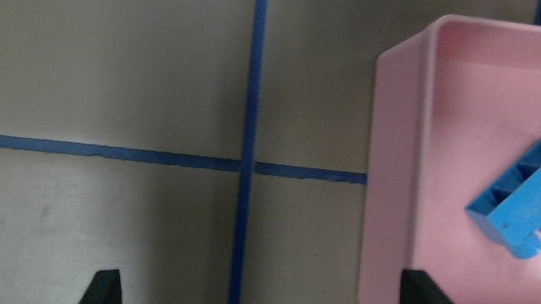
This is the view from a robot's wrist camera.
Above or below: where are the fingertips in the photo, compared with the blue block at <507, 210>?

Below.

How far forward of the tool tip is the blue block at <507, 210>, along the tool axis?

~20.1 cm.

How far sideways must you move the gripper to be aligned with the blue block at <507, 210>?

20.8 cm to the right.

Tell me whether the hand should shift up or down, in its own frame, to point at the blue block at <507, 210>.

Down.

